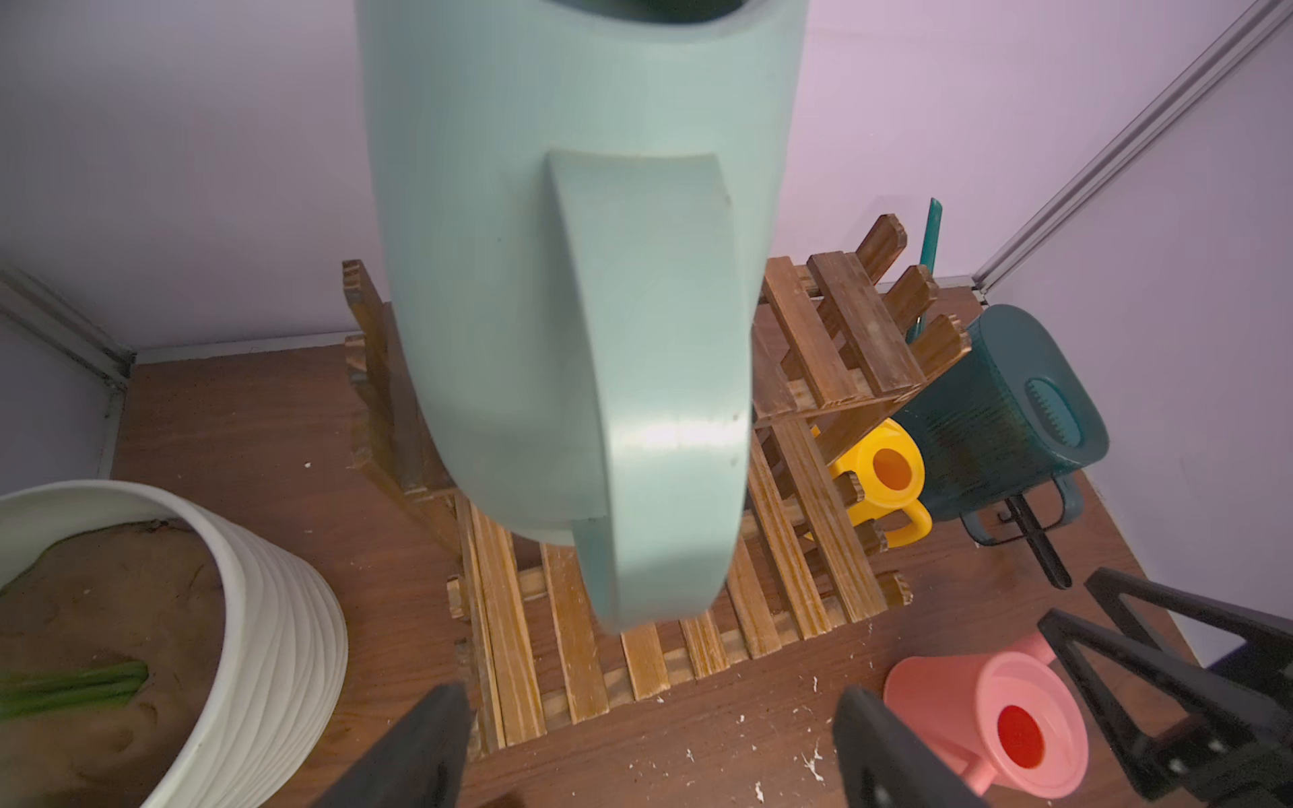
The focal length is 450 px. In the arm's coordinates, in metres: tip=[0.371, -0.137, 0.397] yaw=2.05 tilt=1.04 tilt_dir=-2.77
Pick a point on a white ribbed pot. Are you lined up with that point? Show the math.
White ribbed pot: at (265, 629)
Going straight down, the gripper lands at: (576, 734)
Offset right in the picture ≈ -0.198 m
Offset up in the picture ≈ 0.048 m
Picture right, in the arm's axes = (cos(yaw), sin(yaw)) = (cos(2.05), sin(2.05)) = (-0.461, 0.887)
Picture up, in the arm's axes = (-sin(yaw), cos(yaw)) = (-0.887, -0.461)
Move = offset right × picture right + offset up × picture up = -0.198 × (-0.461, 0.887) + 0.048 × (-0.887, -0.461) = (0.049, -0.198) m
New position = tip + move = (0.371, -0.137) + (0.049, -0.198) = (0.420, -0.335) m
Length of the move = √(0.049² + (-0.198)²) = 0.204 m
Lined up (within 0.02 m)? 0.204 ≥ 0.02, so no
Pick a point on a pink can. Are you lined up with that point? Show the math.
Pink can: at (1008, 719)
Going straight down, the gripper lands at: (576, 734)
Offset right in the picture ≈ 0.341 m
Offset up in the picture ≈ 0.006 m
Picture right, in the arm's axes = (cos(yaw), sin(yaw)) = (cos(2.05), sin(2.05)) = (-0.461, 0.887)
Picture up, in the arm's axes = (-sin(yaw), cos(yaw)) = (-0.887, -0.461)
Move = offset right × picture right + offset up × picture up = 0.341 × (-0.461, 0.887) + 0.006 × (-0.887, -0.461) = (-0.163, 0.300) m
New position = tip + move = (0.371, -0.137) + (-0.163, 0.300) = (0.208, 0.163) m
Length of the move = √((-0.163)² + 0.300²) = 0.341 m
Lined up (within 0.02 m)? 0.341 ≥ 0.02, so no
